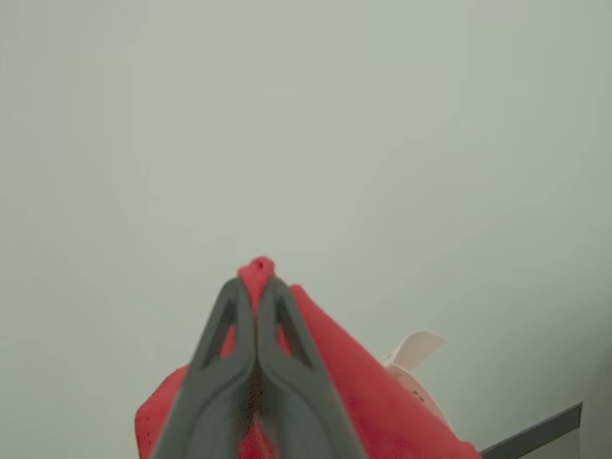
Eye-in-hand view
camera range to pixel <331, 164> = 70.5 centimeters.
real distance pixel <554, 5> to pixel <331, 164> = 40.7 centimeters.
depth to pixel <93, 328> = 63.4 centimeters.
farther of pixel <585, 250> and pixel <313, 111> = Pixel <585, 250>.
